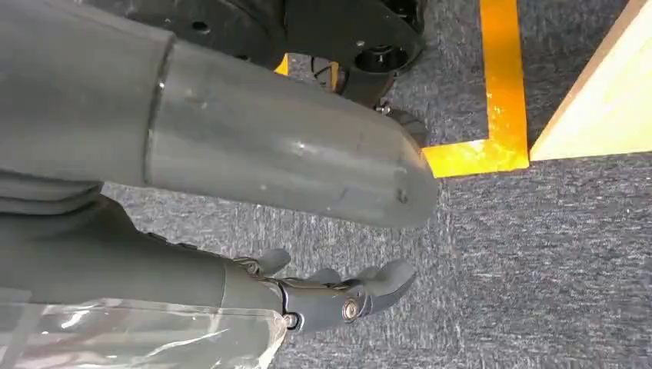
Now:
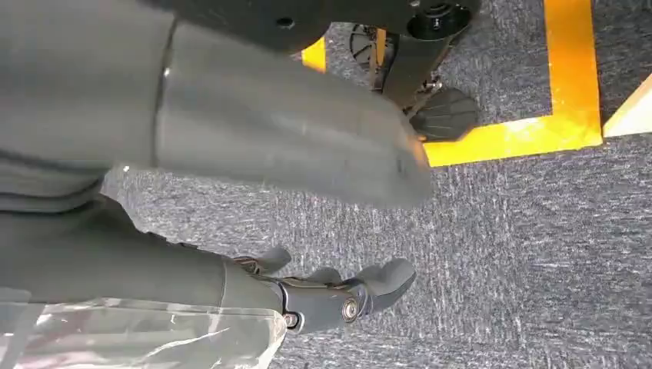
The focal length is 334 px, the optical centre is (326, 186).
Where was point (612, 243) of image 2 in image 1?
[536, 255]
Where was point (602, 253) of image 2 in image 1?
[528, 264]
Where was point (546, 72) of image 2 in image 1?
[484, 101]
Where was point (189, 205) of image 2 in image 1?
[146, 214]
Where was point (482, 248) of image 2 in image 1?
[427, 260]
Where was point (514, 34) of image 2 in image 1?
[458, 66]
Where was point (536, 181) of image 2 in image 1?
[474, 198]
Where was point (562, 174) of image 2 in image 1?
[496, 193]
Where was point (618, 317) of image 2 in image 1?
[541, 321]
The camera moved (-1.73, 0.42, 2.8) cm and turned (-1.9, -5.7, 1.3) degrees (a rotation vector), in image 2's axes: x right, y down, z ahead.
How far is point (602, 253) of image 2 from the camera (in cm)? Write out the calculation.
Match in image 1: (528, 264)
Lens distortion: small
Corrected for the turn = (528, 264) rotated by (1.9, 5.7, -1.3) degrees = (576, 252)
Parallax in x = 576 - 602 = -26 px
Pixels from centre = 576 - 326 = 250 px
Depth = (focal length × move right - pixels from centre × move ahead) / parallax = (334 × (-1.73) - 250 × 2.8) / (-26) = (-577.82 - 700) / (-26) = -1277.82 / (-26) = 49.1 cm
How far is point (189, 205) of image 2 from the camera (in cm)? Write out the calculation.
Match in image 1: (146, 214)
Lens distortion: small
Corrected for the turn = (146, 214) rotated by (1.9, 5.7, -1.3) degrees = (188, 205)
Parallax in x = 188 - 189 = -1 px, too small to triangulate
Estimated depth ≈ 89.5 cm
